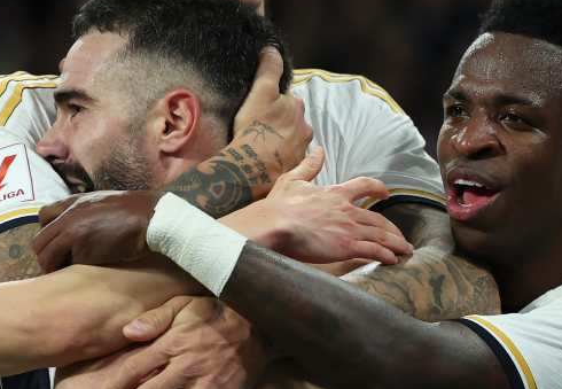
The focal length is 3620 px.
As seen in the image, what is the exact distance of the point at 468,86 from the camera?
294 inches

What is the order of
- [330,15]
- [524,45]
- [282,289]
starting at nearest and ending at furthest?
[282,289] < [524,45] < [330,15]

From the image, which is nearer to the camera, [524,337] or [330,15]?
[524,337]

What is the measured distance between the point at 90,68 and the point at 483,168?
2.70 feet

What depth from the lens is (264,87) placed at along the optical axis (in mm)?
7100

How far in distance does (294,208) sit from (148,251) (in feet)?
1.07

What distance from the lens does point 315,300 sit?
636 centimetres

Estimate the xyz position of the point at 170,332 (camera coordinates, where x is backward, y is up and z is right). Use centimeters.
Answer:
(-644, -24, -20)

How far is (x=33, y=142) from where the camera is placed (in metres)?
7.95

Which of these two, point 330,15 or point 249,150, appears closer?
point 249,150

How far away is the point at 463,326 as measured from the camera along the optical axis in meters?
6.65

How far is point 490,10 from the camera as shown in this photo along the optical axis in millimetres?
7844

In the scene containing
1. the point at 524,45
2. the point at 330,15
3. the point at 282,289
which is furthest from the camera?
the point at 330,15

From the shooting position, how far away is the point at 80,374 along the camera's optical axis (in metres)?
6.49

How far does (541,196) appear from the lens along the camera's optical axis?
727cm

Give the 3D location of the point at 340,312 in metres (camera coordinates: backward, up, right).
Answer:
(-6.36, -0.21, 0.10)

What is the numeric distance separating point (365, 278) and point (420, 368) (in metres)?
0.59

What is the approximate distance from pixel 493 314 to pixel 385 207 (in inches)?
42.9

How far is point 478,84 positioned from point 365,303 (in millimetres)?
1088

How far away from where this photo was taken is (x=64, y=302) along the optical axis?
6410 millimetres

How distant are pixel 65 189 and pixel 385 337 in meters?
1.30

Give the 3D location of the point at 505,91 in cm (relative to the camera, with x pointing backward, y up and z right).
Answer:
(-735, 21, 45)
